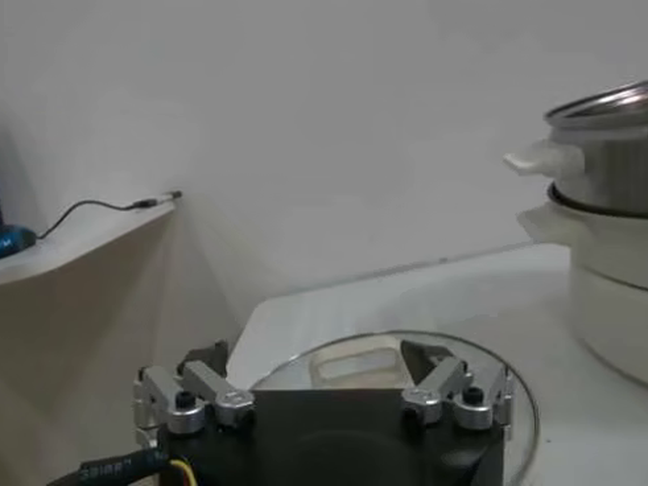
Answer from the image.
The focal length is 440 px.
Operator: Which of these is closer to the viewer: pixel [587, 234] or pixel [339, 114]? Answer in a sentence.
Robot: Between pixel [587, 234] and pixel [339, 114], the one closer to the camera is pixel [587, 234].
Operator: Report the depth value at pixel [238, 136]. I need it in cm. Tell me briefly.
Robot: Pixel [238, 136] lies at roughly 71.7 centimetres from the camera.
Operator: How much further from the camera does pixel [417, 280] appear to be than pixel [434, 344]? I need it in cm. Answer in a sentence.
Robot: The distance from the camera to pixel [417, 280] minus the distance to pixel [434, 344] comes out to 19.1 centimetres.
Operator: I want to know how far pixel [338, 120] is from the camera. I need it in cm. Tell me briefly.
Robot: Pixel [338, 120] lies at roughly 69.8 centimetres from the camera.
Operator: Along the viewing direction, how far away is pixel [503, 126]? I need it in cm. Answer in a sentence.
Robot: In this image, the depth of pixel [503, 126] is roughly 68.3 centimetres.
Operator: How far is it from pixel [434, 344] over to pixel [238, 136]? I need it in cm. Tell me briefly.
Robot: As the crow flies, pixel [434, 344] to pixel [238, 136] is 44.9 centimetres.
